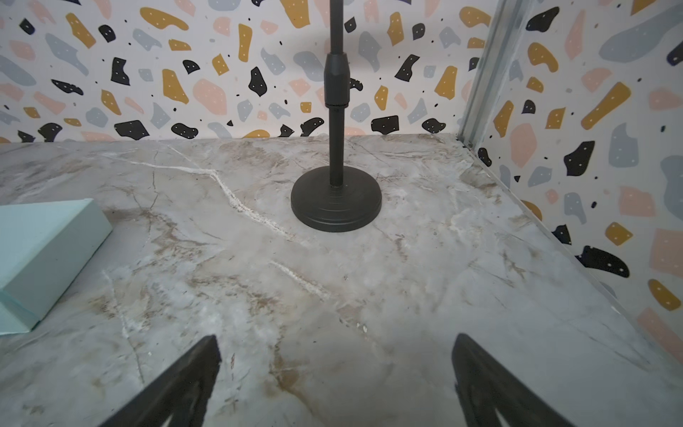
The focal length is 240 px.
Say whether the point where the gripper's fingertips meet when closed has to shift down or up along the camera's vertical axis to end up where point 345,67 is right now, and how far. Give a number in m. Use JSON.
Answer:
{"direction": "up", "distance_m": 0.171}

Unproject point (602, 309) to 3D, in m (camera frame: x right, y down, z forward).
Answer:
(0.223, 0.077, 0.201)

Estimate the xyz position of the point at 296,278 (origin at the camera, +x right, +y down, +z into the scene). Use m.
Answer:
(-0.036, 0.059, 0.221)

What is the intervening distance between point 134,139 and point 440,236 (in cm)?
53.2

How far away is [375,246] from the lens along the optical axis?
0.25 m

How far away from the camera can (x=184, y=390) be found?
7.4 centimetres

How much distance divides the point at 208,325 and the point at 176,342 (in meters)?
0.02

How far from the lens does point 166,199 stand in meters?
0.31

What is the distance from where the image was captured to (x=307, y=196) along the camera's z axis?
0.29m

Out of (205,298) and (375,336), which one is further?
(205,298)

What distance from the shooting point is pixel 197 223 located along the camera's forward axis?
0.905 feet

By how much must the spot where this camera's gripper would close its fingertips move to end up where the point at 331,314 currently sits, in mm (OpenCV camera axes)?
(-3, 29, 102)

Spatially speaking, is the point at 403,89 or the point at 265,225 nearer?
the point at 265,225

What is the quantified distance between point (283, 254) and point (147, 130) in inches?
17.15

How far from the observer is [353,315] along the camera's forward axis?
7.72 inches

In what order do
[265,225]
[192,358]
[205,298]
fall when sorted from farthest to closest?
[265,225] → [205,298] → [192,358]

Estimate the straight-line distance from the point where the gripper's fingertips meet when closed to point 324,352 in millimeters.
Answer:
94

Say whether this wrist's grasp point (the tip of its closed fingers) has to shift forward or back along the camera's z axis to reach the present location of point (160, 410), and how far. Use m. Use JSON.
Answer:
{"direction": "back", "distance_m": 0.030}

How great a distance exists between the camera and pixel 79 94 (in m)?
0.43

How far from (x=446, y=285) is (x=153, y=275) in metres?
0.27

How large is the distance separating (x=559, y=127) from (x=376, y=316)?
0.35 meters

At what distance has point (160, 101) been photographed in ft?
1.45

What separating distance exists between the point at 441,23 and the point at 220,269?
475mm

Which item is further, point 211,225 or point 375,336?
point 211,225

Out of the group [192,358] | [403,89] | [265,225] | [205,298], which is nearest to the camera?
[192,358]

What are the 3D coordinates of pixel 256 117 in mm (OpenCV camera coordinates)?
(-155, -169, 469)

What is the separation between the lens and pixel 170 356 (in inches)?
6.82
